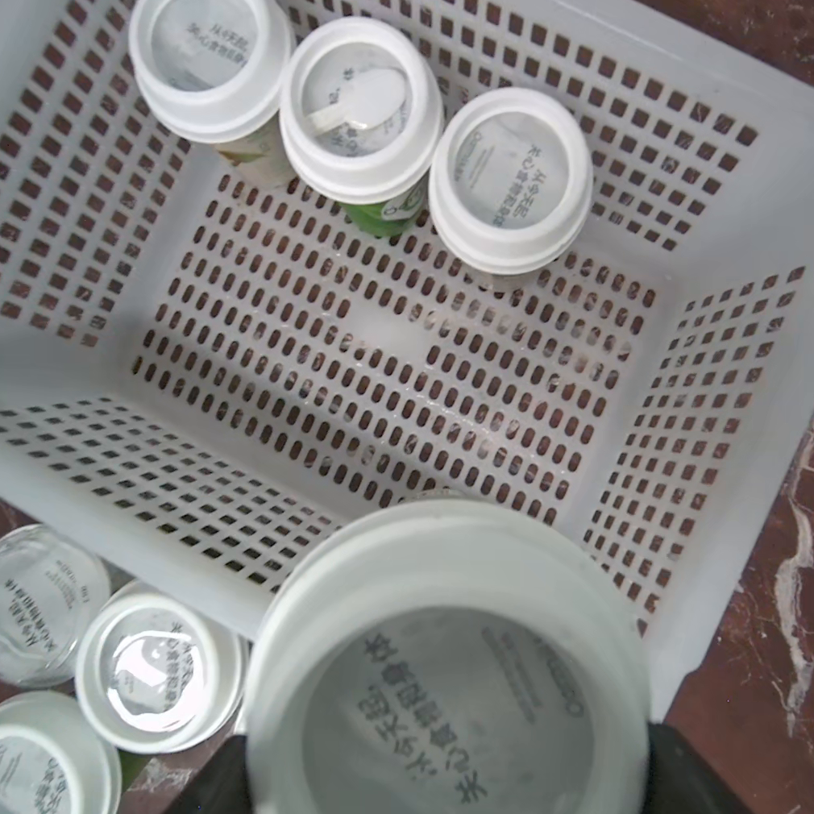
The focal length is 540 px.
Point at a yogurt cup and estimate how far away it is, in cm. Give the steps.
Pixel: (213, 42)
Edges: (136, 77), (280, 76)
Apparent size = √((280 − 136)² + (77 − 76)²) = 144 px
Actual size ≈ 6.1 cm
Depth = focal length × actual size / apparent size = 540 × 6.1 / 144 = 22.9 cm
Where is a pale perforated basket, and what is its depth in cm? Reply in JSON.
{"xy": [202, 371], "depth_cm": 31.4}
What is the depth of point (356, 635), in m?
0.081
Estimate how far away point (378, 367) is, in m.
0.307
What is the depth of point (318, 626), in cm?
8.1
